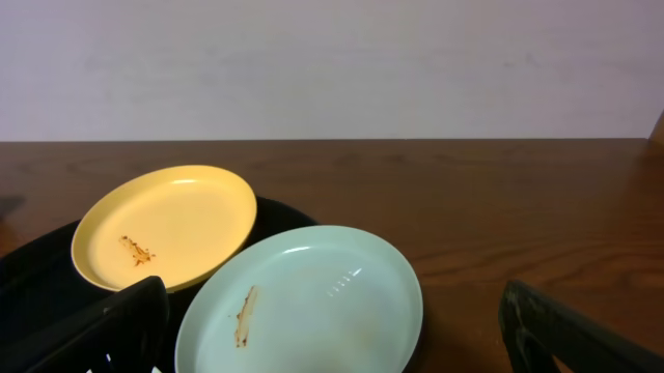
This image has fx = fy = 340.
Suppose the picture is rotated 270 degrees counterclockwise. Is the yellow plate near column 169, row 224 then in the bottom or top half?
top

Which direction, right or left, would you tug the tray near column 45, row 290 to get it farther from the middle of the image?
left

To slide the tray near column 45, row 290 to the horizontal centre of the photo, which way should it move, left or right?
right

